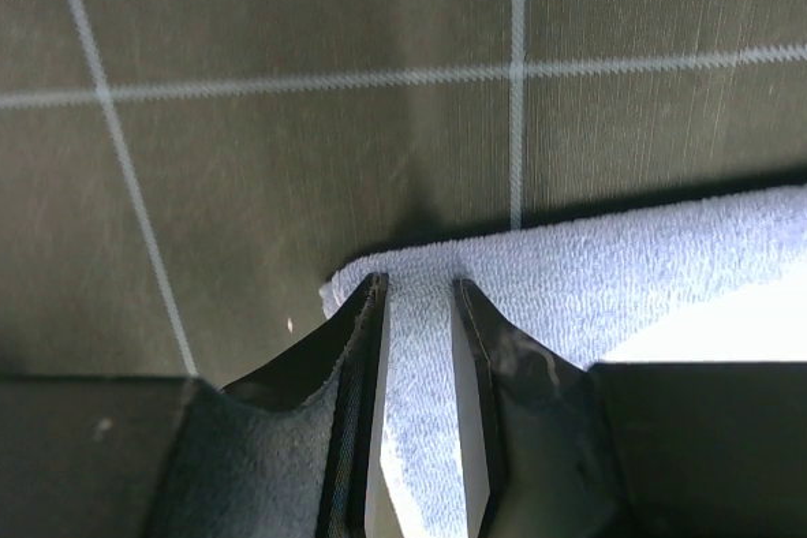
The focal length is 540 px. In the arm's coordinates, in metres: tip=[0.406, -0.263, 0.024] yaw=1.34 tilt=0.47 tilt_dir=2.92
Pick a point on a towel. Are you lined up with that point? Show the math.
Towel: at (653, 281)
Spot straight below the gripper: (419, 282)
Offset right in the image ≈ 0.065 m
Offset up in the image ≈ 0.002 m
Image right, in the arm's axes = (cos(yaw), sin(yaw)) = (cos(1.34), sin(1.34)) = (0.229, 0.973)
Image up, in the arm's axes = (-sin(yaw), cos(yaw)) = (-0.973, 0.229)
Move = offset right × image right + offset up × image up = 0.065 × (0.229, 0.973) + 0.002 × (-0.973, 0.229) = (0.013, 0.064) m
New position = tip + move = (0.406, -0.263) + (0.013, 0.064) = (0.419, -0.199) m
Length of the move = √(0.013² + 0.064²) = 0.065 m
Lined up (within 0.02 m)? 0.065 ≥ 0.02, so no
